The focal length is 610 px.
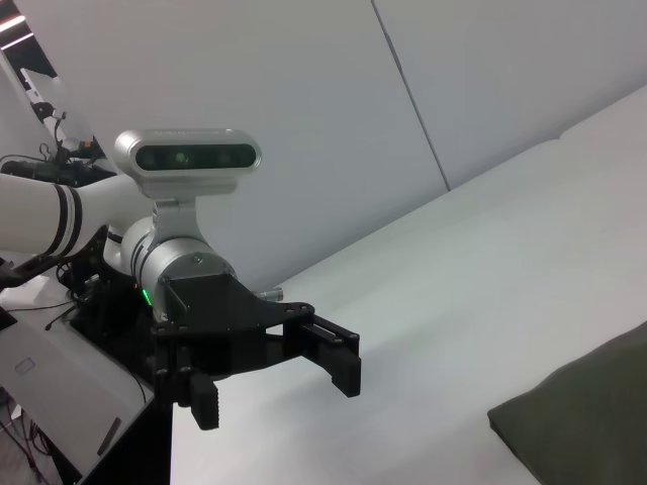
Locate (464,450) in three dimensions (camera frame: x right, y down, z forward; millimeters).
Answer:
(86, 131, 393)

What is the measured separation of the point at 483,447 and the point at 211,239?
54.4 cm

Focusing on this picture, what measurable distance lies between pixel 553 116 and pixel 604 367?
0.58m

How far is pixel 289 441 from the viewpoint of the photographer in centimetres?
49.2

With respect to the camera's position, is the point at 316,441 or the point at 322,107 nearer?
the point at 316,441

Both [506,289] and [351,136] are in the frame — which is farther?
[351,136]

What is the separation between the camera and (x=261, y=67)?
0.80 metres

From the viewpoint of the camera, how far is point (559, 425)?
375 mm

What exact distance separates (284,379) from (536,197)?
0.36 metres

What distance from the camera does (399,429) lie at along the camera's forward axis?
44.0 centimetres

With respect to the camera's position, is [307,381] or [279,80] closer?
[307,381]

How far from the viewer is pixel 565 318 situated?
1.547 feet

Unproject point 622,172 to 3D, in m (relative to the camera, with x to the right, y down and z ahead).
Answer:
(0.316, -0.078, 0.666)

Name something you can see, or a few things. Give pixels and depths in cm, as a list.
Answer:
- shirt [586,424]: 36.6 cm

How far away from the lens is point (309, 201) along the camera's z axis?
0.86 metres

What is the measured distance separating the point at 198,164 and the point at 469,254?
0.36 metres

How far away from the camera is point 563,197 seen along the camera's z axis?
67.8cm

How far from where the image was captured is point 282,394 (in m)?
0.57
